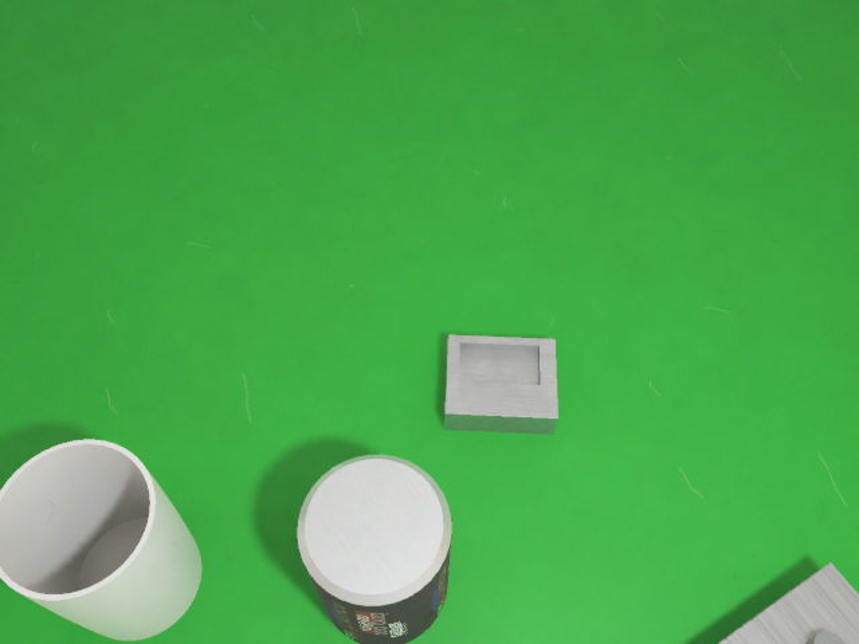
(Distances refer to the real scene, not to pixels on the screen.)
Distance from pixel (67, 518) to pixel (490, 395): 25.5cm
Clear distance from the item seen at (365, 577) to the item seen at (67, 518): 6.8cm
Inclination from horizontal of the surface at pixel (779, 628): 0 deg
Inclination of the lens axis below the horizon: 59 deg
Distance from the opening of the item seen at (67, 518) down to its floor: 10.6cm
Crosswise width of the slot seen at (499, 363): 2.9cm
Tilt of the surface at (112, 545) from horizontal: 0 deg
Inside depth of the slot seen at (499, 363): 0.7cm
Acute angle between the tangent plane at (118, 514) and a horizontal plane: 87 deg
